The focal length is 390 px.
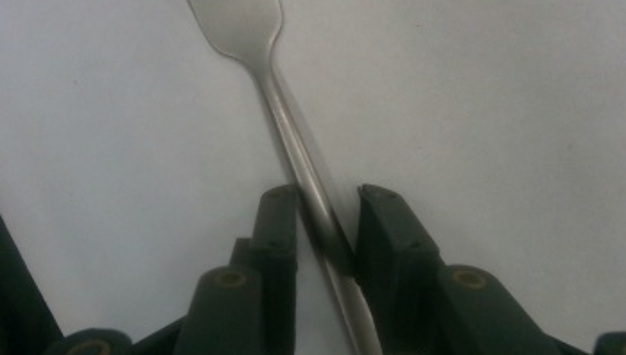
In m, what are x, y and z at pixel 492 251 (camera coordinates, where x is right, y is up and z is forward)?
(0.050, -0.021, 0.111)

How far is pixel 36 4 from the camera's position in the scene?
11.1 centimetres

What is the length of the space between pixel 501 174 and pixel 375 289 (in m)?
0.06

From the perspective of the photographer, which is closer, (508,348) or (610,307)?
(508,348)

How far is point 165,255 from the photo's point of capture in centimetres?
11.0

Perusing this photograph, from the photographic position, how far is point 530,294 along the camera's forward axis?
11.1 centimetres

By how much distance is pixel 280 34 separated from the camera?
11.2 cm

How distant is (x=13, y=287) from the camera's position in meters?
0.17

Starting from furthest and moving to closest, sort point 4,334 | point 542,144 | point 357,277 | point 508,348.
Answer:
point 4,334 > point 542,144 > point 357,277 > point 508,348

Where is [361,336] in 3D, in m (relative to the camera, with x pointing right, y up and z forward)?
(0.012, -0.041, 0.099)

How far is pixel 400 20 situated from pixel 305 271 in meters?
0.07

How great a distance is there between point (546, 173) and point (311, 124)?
0.07 meters

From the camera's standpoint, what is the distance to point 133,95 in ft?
0.36

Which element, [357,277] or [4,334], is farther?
[4,334]

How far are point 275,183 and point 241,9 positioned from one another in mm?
50

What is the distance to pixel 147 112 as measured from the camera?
0.11m

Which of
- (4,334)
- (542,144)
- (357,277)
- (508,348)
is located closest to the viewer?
(508,348)

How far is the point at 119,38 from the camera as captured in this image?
111 mm

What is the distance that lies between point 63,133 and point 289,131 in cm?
6.6

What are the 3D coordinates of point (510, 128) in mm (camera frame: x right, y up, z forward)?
(55, 14, 112)

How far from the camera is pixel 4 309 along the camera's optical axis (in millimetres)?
167

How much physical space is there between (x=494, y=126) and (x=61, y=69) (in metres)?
0.12

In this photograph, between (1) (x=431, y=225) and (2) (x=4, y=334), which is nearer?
(1) (x=431, y=225)
